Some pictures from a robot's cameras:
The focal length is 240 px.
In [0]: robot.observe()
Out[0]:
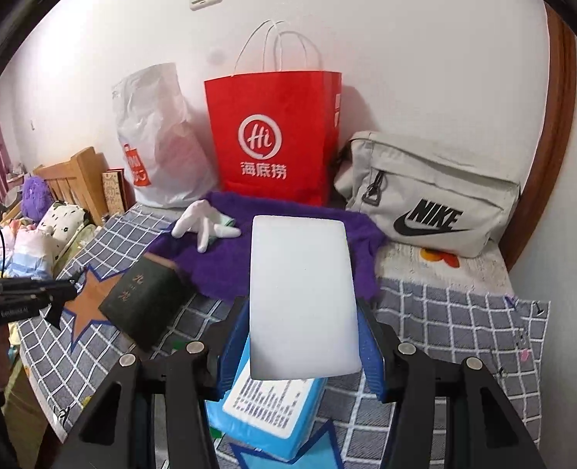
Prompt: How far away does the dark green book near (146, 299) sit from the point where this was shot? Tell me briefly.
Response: Roughly 25 centimetres.

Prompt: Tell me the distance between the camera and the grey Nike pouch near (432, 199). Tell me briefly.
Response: Close to 33 centimetres.

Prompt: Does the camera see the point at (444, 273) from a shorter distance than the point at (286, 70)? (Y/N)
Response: Y

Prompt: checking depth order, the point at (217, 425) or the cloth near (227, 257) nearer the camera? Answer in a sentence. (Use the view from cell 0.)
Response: The point at (217, 425) is closer.

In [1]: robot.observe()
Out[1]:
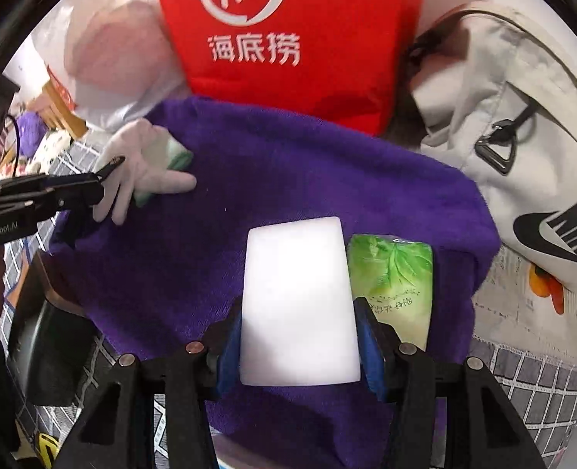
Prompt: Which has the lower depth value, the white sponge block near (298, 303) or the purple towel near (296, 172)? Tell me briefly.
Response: Going with the white sponge block.

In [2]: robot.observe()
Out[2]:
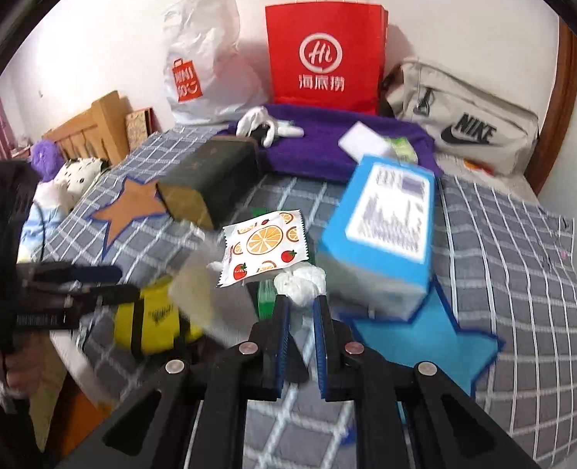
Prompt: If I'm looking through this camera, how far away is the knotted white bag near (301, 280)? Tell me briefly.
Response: Depth: 13 centimetres.

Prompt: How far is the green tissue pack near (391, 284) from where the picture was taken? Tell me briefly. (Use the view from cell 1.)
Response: Looks like 12 centimetres.

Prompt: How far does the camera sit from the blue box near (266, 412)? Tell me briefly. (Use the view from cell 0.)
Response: Roughly 16 centimetres.

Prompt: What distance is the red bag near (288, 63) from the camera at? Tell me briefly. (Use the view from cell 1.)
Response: Roughly 15 centimetres.

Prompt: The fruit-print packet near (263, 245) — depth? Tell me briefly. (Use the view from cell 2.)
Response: 16 centimetres or so.

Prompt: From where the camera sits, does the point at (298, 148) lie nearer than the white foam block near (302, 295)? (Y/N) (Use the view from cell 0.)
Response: N

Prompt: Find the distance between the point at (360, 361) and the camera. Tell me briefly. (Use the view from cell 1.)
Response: Roughly 8 centimetres.

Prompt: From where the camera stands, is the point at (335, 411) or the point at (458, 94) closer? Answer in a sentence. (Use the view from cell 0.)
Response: That's the point at (335, 411).

